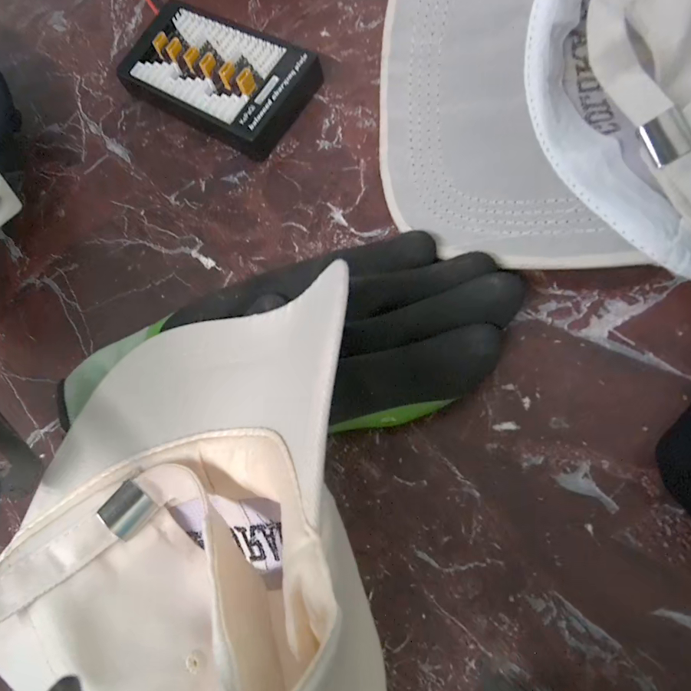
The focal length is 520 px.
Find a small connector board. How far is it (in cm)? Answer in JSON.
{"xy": [234, 80], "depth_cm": 33.6}
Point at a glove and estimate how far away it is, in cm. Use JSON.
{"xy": [428, 314], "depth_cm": 24.5}
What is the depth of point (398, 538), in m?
0.239
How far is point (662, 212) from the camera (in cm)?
22.8
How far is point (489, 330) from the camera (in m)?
0.235
